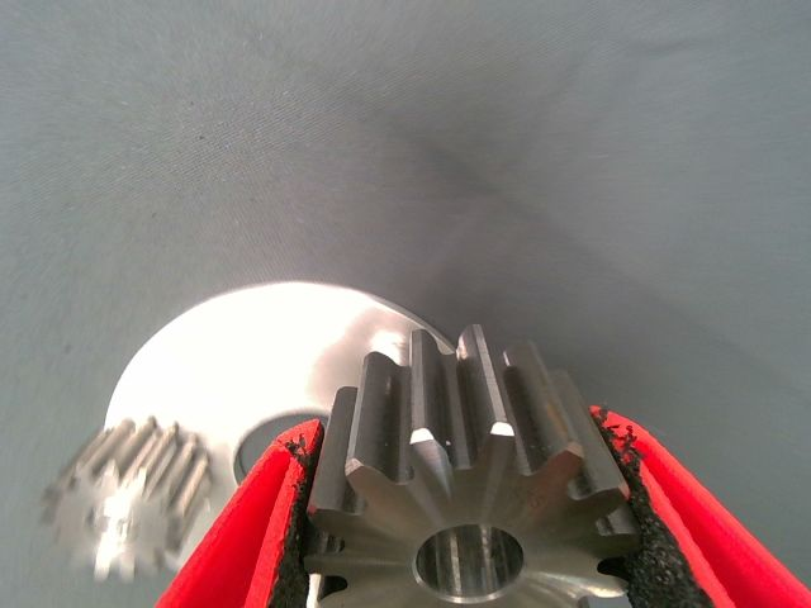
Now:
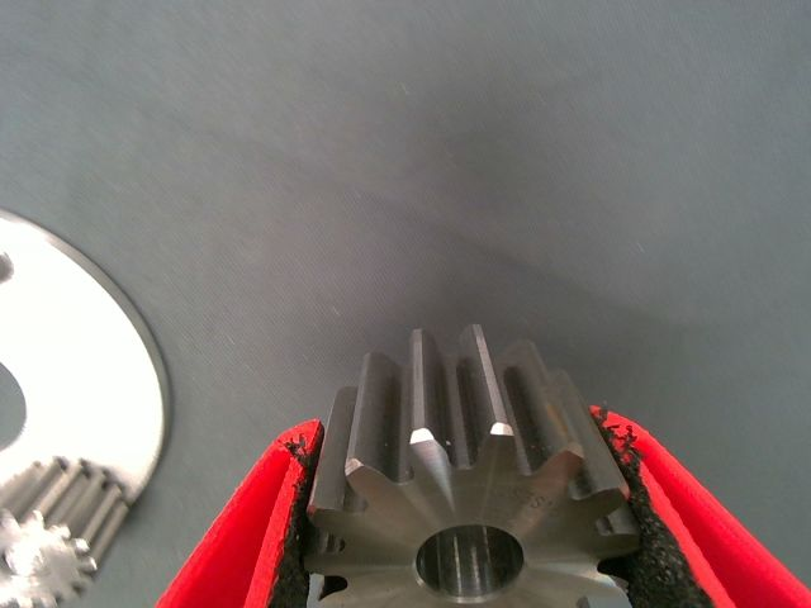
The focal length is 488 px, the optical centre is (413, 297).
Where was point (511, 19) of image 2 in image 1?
out of view
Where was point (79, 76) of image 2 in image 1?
[530, 206]
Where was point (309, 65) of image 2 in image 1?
[723, 221]
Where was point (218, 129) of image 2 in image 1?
[627, 264]
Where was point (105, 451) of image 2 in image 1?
hidden
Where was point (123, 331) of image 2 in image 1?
hidden
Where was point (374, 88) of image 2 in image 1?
[768, 246]
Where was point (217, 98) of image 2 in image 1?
[637, 238]
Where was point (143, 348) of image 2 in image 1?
hidden
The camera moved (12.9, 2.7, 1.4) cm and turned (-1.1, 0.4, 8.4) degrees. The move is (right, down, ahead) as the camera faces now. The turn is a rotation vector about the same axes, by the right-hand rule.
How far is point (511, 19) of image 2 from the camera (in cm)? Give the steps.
Same point in image 1: out of view, so can't triangulate
Depth by eye ≈ 15.1 cm
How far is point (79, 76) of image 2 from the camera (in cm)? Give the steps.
Same point in image 1: (530, 206)
Lens distortion: small
Corrected for the turn = (530, 206) rotated by (1.1, -0.4, -8.4) degrees = (512, 181)
Disparity in x = 512 - 79 = 433 px
Pixels from centre = 512 - 413 = 99 px
Depth = (focal length * move right - pixels from centre * move ahead) / disparity = (488 * 12.9 - 99 * 1.4) / 433 = (6295.2 - 138.6) / 433 = 6156.6 / 433 = 14.2 cm
